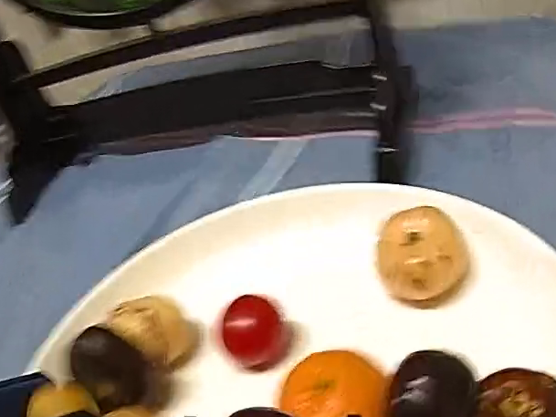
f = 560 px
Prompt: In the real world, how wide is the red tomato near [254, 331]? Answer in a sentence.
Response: The real-world width of the red tomato near [254, 331] is close to 29 mm.

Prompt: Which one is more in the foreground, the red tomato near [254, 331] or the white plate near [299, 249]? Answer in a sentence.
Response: Of the red tomato near [254, 331] and the white plate near [299, 249], nearest the camera position is the red tomato.

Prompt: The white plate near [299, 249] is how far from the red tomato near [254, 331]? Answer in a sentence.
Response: The distance of the red tomato near [254, 331] from the white plate near [299, 249] is about 71 mm.

